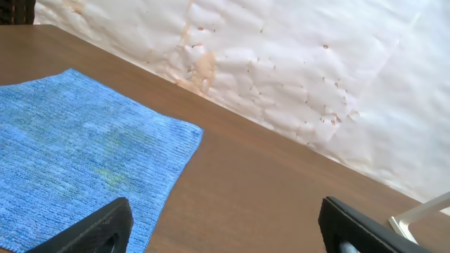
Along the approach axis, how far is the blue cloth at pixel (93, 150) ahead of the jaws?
185 millimetres
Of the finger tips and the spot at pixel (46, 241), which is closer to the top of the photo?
the finger tips
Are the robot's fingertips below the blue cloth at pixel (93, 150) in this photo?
yes
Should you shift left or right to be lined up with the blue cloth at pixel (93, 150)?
left
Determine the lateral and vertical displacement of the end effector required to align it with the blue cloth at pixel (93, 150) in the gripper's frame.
left 190 millimetres / down 95 millimetres
